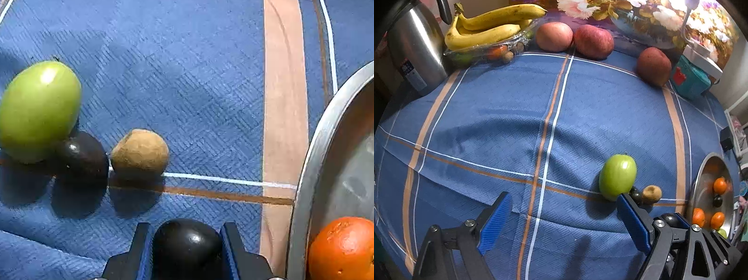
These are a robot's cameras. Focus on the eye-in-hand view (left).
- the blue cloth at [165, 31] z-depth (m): 0.159
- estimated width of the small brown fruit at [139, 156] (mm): 26
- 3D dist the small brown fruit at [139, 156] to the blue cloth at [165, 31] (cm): 8.3
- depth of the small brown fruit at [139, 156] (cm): 12.1
